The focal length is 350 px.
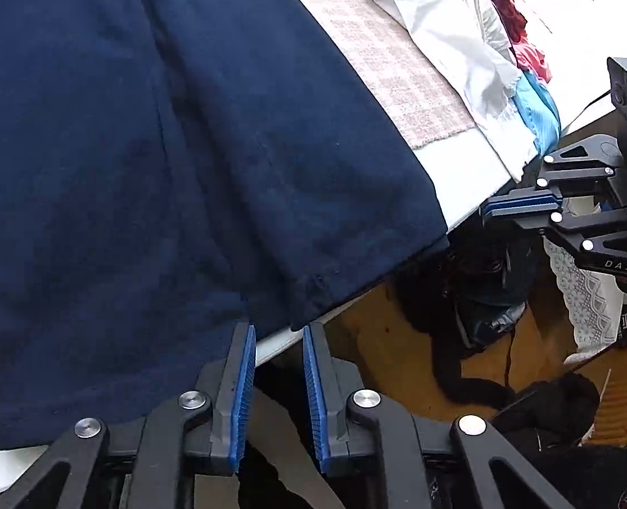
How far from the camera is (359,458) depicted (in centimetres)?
6.7

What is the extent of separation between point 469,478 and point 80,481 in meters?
0.078

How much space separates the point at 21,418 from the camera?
0.097 m

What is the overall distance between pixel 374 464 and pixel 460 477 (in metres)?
0.020

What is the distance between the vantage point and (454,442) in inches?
2.65

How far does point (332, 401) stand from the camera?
0.267 ft

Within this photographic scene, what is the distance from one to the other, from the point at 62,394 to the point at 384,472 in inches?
5.29

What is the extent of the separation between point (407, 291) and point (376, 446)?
2.609 feet

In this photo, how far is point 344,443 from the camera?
2.75 inches

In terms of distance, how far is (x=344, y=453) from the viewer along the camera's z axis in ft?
0.220

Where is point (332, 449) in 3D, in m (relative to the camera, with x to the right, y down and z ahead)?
(0.005, 0.043, 0.068)

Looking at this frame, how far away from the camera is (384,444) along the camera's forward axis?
0.214ft

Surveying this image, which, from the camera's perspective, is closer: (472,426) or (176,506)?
(176,506)

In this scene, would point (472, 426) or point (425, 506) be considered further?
point (472, 426)

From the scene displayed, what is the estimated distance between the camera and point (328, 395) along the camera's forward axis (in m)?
0.083

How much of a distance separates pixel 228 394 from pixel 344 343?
702 millimetres

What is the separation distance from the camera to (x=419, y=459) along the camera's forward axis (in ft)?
0.197

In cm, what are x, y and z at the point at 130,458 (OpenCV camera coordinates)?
(-4.0, 4.7, 6.0)

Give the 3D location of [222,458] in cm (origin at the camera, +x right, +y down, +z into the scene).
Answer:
(-1.8, 4.4, 6.4)
